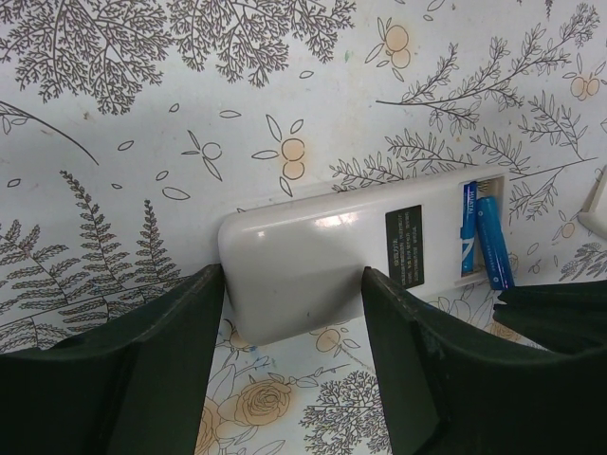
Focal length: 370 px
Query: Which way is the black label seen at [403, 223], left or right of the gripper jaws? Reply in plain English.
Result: In the photo, the black label seen at [403, 223] is found to the right of the gripper.
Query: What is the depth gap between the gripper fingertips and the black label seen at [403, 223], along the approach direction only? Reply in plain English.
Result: Measured along the approach axis, the fingertips are short of the black label seen at [403, 223] by 1.7 cm.
